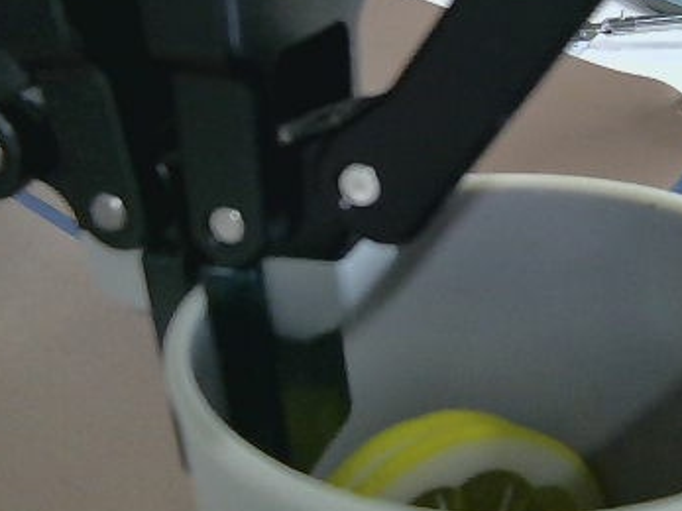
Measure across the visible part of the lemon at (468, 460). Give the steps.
True size ≈ 4.4 cm
Endpoints: (352, 455), (589, 467)
Size in the image = √((589 - 352)² + (467 - 455)²) = 237 px
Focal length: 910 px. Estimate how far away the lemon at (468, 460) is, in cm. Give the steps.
Depth = focal length × true size / size in the image = 910 × 4.4 / 237 = 16.9 cm
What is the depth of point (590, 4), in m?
0.098
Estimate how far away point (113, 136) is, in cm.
12.5
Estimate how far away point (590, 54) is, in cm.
96.6
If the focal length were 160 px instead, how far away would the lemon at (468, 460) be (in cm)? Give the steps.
Depth = focal length × true size / size in the image = 160 × 4.4 / 237 = 3.0 cm
